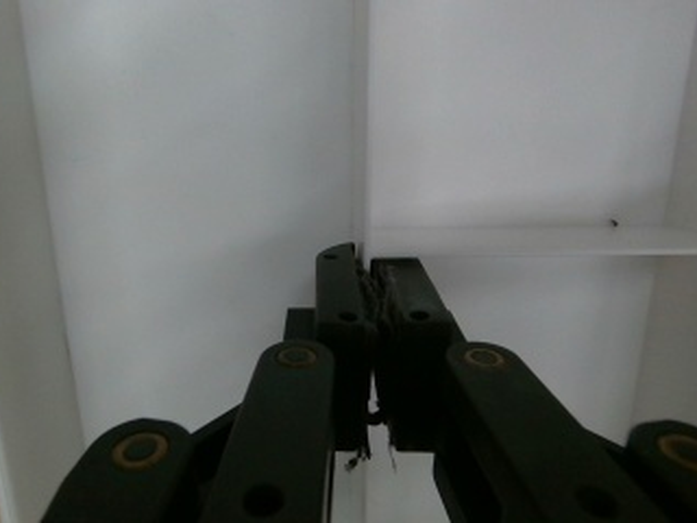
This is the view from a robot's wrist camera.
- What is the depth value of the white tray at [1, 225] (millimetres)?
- I'd say 96mm.
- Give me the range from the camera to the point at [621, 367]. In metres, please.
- 0.127m, roughly.
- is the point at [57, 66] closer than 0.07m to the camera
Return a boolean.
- false
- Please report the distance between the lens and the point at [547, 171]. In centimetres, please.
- I'd estimate 11.3cm.
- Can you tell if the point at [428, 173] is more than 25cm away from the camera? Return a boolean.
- false
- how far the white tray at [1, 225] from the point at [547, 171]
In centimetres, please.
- My estimate is 12.2cm.
